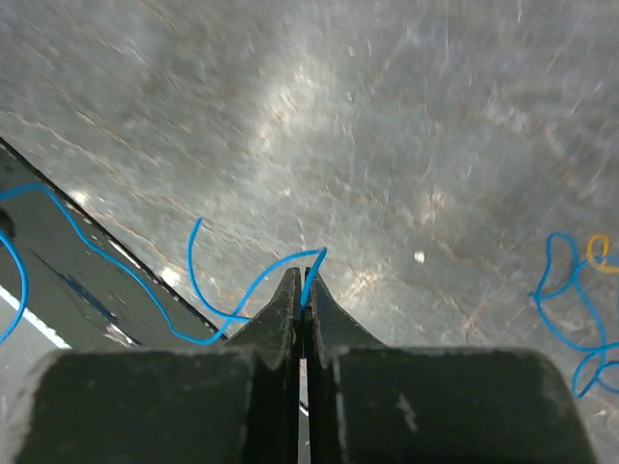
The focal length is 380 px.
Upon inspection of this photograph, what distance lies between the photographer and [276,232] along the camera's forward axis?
26.8 cm

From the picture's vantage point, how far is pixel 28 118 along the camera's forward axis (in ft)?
0.964

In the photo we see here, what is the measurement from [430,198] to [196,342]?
0.697 feet

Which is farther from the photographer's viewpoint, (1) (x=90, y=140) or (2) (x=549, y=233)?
(1) (x=90, y=140)

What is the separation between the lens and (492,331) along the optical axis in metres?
0.249

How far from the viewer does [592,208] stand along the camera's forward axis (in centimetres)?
21.8

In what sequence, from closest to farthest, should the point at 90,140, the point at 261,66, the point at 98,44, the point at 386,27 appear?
the point at 386,27 < the point at 261,66 < the point at 98,44 < the point at 90,140

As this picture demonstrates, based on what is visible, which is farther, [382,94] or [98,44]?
[98,44]

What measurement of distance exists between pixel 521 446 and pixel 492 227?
22.8 cm

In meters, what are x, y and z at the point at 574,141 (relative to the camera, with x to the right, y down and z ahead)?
(0.151, -0.052, 0.212)

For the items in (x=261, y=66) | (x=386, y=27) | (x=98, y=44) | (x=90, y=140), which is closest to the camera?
(x=386, y=27)

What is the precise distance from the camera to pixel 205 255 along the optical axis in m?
0.286

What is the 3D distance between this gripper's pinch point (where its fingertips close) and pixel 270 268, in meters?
0.130

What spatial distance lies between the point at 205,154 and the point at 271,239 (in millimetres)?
76

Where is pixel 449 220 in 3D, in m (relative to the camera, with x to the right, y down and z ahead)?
(0.090, -0.007, 0.239)

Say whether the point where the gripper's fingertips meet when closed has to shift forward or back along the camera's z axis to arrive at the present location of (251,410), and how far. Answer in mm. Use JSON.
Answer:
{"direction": "back", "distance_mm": 112}

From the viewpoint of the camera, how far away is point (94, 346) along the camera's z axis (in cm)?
33.1

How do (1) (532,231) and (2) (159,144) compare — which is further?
(2) (159,144)

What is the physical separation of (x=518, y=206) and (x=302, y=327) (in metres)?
0.190

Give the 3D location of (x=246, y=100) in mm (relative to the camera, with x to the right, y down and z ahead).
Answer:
(-41, -88, 250)

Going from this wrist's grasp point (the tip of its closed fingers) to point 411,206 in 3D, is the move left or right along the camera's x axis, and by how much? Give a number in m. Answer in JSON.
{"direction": "right", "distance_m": 0.069}

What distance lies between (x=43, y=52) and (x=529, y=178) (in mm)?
347

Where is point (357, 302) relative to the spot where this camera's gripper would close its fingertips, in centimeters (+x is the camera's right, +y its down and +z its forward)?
(3.7, 3.1, 11.7)

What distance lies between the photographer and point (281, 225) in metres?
0.266

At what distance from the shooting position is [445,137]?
228 mm

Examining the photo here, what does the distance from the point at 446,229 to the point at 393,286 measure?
0.052 m

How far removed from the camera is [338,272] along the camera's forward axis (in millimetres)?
265
